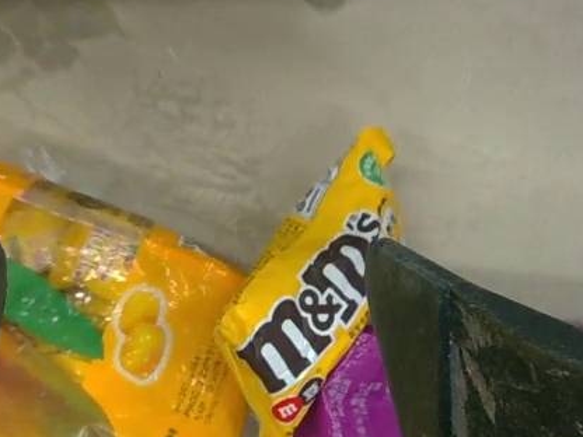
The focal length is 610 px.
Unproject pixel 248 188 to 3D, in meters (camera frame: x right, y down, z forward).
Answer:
(-0.021, -0.015, 0.291)

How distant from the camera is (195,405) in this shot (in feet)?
0.731

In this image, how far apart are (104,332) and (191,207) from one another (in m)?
0.088

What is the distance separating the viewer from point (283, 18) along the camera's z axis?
308 mm

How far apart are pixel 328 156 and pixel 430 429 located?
0.640ft

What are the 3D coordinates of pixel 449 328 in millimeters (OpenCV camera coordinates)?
(26, 18, 108)

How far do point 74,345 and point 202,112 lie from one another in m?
0.132

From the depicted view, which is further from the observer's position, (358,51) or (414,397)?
(358,51)

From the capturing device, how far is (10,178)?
213mm

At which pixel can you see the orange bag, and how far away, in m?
[63,362], 0.208 m

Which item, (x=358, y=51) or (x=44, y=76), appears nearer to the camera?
(x=44, y=76)

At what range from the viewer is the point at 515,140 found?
1.046ft

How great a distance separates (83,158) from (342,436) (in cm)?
16.6

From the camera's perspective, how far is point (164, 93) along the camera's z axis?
291 mm

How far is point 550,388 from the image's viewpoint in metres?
0.081

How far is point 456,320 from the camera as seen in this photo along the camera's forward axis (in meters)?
0.106

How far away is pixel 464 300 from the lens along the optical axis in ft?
0.354

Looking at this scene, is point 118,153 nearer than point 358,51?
Yes
